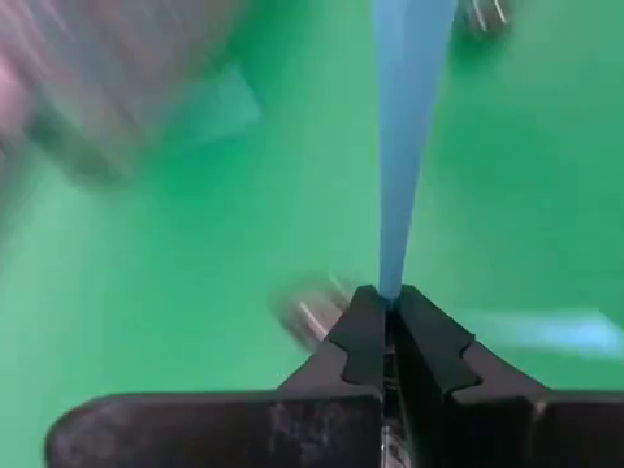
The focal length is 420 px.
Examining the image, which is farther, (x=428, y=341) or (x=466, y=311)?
(x=466, y=311)

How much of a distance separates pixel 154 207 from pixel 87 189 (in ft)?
0.204

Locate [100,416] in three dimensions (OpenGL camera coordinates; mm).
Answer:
(-17, -15, -36)

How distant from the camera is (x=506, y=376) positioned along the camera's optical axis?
6.1cm

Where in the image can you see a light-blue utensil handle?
(398,155)

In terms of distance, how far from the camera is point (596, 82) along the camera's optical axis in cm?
29.1

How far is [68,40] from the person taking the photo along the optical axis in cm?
31.1

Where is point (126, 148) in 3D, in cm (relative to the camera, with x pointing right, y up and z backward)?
(-14.9, 6.9, -35.6)

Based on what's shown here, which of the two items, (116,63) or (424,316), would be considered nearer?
(424,316)

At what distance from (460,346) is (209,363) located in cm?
23.5

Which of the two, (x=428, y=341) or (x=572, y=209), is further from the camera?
(x=572, y=209)

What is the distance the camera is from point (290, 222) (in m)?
0.302

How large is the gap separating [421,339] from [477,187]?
0.762 ft

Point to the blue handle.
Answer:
(388, 289)

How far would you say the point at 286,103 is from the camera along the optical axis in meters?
0.341

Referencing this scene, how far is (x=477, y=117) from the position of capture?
301 mm

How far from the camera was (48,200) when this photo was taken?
0.353 m

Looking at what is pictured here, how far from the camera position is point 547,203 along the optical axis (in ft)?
0.877

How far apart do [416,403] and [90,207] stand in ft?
1.084
